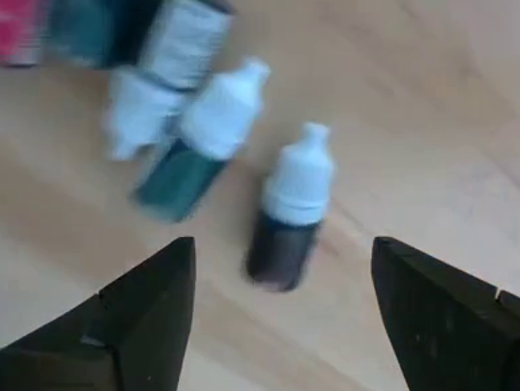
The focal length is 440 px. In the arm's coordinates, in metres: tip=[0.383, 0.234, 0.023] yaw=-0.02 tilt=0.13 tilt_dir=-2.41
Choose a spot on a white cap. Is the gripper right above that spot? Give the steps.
White cap: pixel (219, 115)
Spot straight below the gripper: (293, 234)
Gap right in the picture ≈ -0.020 m
Gap up in the picture ≈ 0.033 m
Picture right, in the arm's axes = (cos(yaw), sin(yaw)) = (cos(-0.02), sin(-0.02)) = (1.000, -0.020)
Picture up, in the arm's axes = (-sin(yaw), cos(yaw)) = (0.020, 1.000)
Move = gap right × picture right + gap up × picture up = -0.020 × (1.000, -0.020) + 0.033 × (0.020, 1.000) = (-0.019, 0.033) m
Target = tip + move = (0.383, 0.234) + (-0.019, 0.033) = (0.364, 0.267) m
Distance to move = √((-0.019)² + 0.033²) = 0.038 m
Lined up (within 0.02 m)? 0.038 ≥ 0.02, so no
